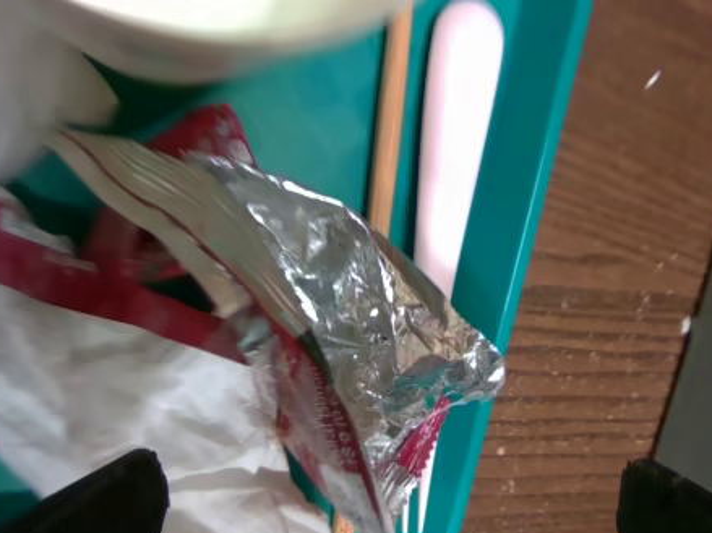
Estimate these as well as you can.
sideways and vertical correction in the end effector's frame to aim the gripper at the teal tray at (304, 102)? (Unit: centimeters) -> Left: 2.3 centimeters / up: 5.6 centimeters.
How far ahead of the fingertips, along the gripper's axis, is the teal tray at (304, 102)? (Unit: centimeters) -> Roughly 7.7 centimeters.
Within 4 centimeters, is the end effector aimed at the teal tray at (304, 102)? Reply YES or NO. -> NO.
